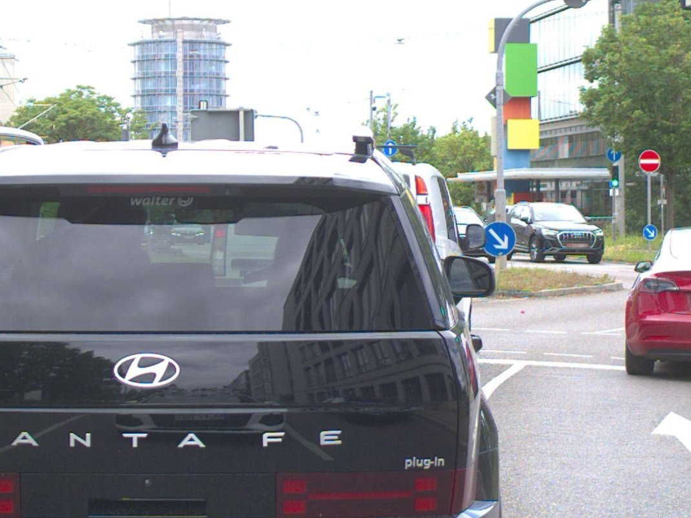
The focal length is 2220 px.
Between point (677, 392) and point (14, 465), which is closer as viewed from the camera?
point (14, 465)

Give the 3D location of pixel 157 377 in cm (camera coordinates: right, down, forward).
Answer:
(-45, 28, 535)

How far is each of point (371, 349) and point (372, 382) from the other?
85mm

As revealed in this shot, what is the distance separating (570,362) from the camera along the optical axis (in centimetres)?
2246

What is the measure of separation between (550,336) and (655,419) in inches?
405

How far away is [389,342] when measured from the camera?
544 cm

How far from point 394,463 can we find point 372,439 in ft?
0.25

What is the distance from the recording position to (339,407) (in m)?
5.44

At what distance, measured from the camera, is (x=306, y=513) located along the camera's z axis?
547 centimetres

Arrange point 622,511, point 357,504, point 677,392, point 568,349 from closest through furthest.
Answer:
point 357,504, point 622,511, point 677,392, point 568,349

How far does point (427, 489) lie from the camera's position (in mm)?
5506

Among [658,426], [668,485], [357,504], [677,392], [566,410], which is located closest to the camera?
[357,504]

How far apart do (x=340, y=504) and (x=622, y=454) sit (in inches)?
348

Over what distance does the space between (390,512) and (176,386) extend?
60 centimetres

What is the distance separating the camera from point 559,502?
11488 millimetres

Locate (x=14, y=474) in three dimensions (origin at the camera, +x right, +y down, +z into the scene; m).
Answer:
(-0.82, 0.53, 5.46)

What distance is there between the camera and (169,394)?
5.57 metres

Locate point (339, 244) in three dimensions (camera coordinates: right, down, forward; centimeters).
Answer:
(-2, -4, 543)

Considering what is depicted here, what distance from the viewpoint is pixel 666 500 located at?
11893 millimetres

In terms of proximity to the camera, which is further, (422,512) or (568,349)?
(568,349)

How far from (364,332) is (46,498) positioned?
0.89 meters

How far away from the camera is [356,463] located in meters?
5.36

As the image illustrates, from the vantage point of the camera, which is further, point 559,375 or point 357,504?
point 559,375
